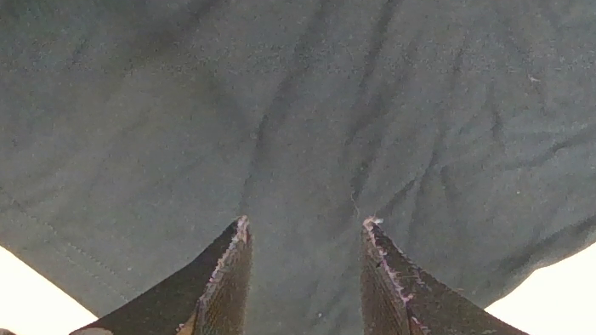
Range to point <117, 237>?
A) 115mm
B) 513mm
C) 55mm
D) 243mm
D

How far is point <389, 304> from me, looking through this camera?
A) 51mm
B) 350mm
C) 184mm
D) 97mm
D

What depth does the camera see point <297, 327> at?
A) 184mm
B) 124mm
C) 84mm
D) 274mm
D

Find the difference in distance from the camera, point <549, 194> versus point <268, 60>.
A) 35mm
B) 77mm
A

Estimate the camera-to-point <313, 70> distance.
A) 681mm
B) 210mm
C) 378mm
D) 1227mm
B

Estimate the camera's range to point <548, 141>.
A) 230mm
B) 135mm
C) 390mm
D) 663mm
A

